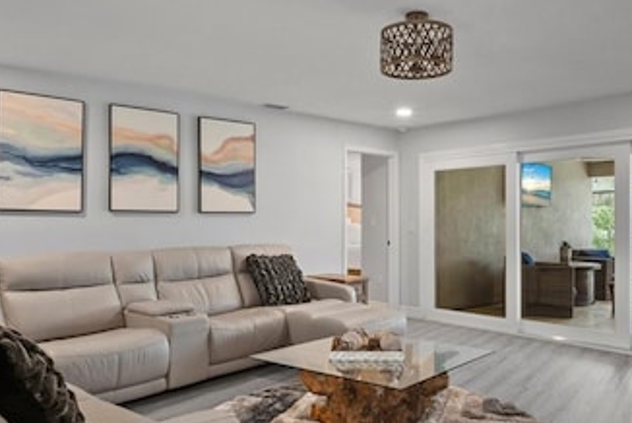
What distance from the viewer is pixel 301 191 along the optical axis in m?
5.95

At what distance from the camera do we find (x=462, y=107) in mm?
5399

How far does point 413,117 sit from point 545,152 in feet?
4.75

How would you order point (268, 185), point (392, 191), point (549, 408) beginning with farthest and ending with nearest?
point (392, 191) > point (268, 185) > point (549, 408)

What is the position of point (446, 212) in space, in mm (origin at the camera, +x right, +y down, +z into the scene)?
(1601, 23, 6396)

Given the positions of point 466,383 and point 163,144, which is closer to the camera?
point 466,383

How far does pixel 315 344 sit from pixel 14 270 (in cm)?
211

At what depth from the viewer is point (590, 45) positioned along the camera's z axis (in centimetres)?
347

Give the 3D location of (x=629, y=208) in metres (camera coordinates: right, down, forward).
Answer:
(2.83, -0.02, 4.65)

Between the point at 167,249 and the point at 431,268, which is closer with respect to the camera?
the point at 167,249

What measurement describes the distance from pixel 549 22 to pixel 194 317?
2.99 metres

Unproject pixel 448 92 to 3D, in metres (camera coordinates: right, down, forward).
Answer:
(1.21, -1.06, 4.79)

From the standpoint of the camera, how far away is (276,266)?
5.00 meters

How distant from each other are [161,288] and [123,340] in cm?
98

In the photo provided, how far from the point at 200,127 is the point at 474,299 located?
3.54 metres

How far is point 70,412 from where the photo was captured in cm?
158

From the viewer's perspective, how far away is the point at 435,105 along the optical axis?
5.34m

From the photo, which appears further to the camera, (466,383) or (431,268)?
(431,268)

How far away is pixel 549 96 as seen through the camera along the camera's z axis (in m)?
4.86

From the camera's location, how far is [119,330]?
381 centimetres

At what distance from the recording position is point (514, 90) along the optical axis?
466 cm

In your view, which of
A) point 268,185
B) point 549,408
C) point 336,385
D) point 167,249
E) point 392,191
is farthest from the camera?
point 392,191

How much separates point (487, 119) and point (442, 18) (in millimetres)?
3072
